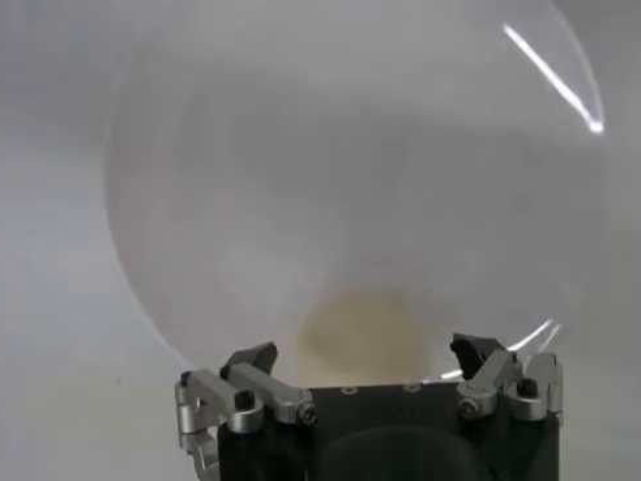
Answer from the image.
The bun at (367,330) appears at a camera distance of 28.6 centimeters.
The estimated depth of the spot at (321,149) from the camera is 28.4 centimeters.
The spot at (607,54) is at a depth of 29.2 centimeters.
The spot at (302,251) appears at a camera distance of 28.5 centimeters.
